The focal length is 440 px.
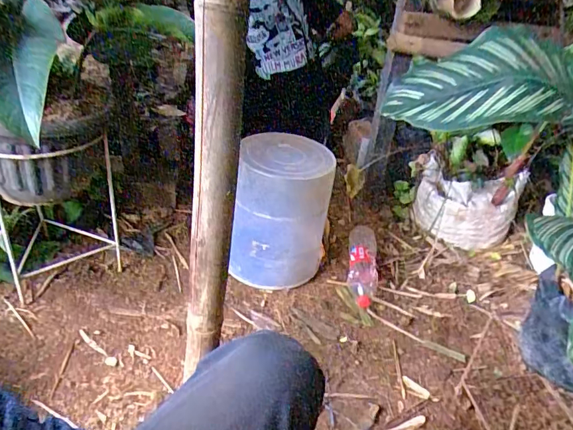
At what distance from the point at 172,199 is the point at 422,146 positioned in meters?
0.846

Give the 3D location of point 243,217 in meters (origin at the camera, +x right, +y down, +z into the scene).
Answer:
(-0.110, 0.006, 1.118)

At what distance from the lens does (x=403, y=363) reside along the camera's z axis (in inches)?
41.42

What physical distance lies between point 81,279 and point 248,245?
0.455 meters

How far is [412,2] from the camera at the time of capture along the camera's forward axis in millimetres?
1230

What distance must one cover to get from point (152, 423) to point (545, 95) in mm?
571

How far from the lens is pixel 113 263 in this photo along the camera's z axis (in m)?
1.199

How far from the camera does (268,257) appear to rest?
117.4 centimetres

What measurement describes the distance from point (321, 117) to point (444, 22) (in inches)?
34.54

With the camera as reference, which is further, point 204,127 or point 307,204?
point 307,204

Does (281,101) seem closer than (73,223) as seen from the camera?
No

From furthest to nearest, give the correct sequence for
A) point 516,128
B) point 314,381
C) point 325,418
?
point 516,128
point 325,418
point 314,381

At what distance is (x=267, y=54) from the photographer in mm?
1511

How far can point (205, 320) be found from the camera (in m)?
0.769

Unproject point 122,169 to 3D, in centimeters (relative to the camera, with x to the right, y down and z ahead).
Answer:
(-55.7, -15.4, 148.1)

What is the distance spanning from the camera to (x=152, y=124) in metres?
1.672

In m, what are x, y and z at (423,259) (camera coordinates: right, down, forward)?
(0.431, 0.139, 1.372)

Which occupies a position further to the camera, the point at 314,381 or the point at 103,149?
the point at 103,149

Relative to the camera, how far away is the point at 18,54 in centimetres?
58.6

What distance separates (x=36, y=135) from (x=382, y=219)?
1171 millimetres

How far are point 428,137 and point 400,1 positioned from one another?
0.414 metres

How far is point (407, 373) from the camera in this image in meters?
1.023

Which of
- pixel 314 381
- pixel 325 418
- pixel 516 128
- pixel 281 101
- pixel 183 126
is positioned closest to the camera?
pixel 314 381
